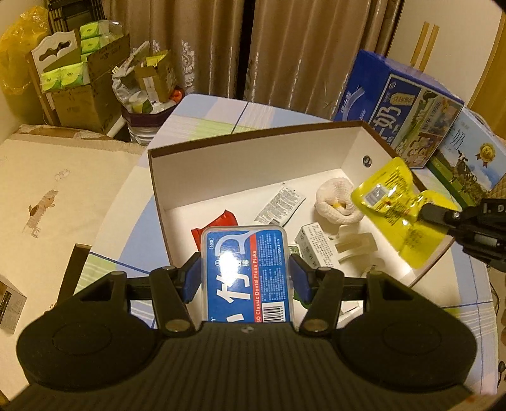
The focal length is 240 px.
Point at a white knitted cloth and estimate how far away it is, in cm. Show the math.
Location: (334, 192)
Edge pixels: (327, 180), (344, 224)
Span in the image = √((344 - 327)² + (224 - 180)²) = 47 px
Real span ≈ 6.6 cm
Depth = focal length · real span / span in the image = 240 · 6.6 / 47 = 33.7 cm
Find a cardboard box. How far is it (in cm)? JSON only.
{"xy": [411, 110], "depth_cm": 33.4}
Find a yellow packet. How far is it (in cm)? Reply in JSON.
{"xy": [385, 197], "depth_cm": 21.6}
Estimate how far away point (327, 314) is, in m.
0.065
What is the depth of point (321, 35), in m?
1.056
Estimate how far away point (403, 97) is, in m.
0.309
